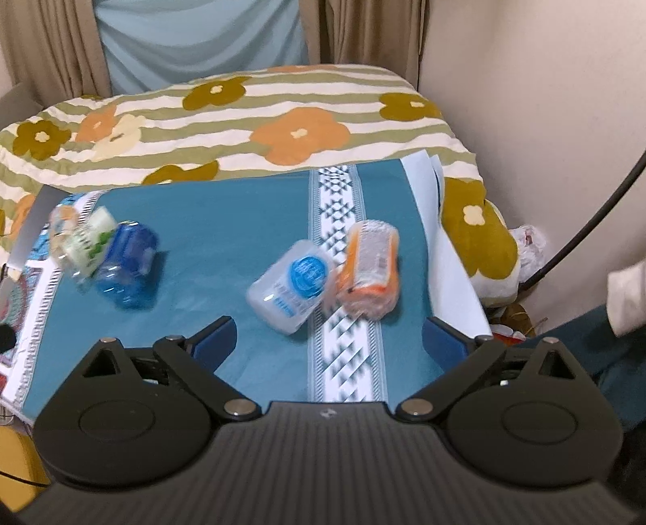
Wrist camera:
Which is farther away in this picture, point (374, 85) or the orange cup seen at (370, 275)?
Point (374, 85)

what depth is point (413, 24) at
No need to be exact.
About 1.03 meters

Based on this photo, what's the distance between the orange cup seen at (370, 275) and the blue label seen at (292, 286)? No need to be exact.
About 0.07 meters

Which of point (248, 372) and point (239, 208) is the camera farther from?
Point (239, 208)

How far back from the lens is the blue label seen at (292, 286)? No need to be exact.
About 0.26 meters

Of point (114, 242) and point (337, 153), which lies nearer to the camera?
Point (114, 242)

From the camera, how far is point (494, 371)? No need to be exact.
About 0.07 meters

